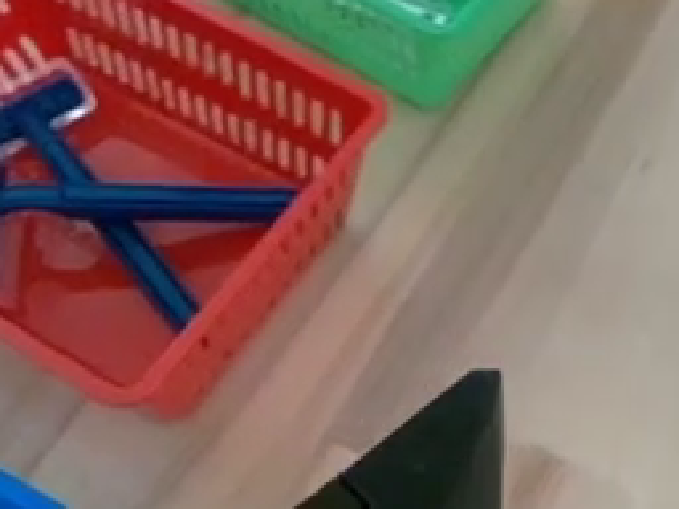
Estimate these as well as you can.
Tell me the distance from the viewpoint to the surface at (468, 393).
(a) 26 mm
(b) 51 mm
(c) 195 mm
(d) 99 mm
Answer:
d
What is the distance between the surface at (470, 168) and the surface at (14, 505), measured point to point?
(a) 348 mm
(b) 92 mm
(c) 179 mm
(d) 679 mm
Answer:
c
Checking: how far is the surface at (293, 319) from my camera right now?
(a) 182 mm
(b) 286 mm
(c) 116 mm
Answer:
b
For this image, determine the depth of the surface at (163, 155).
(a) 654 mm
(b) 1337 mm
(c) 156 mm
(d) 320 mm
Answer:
d
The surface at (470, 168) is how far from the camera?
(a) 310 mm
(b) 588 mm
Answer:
a
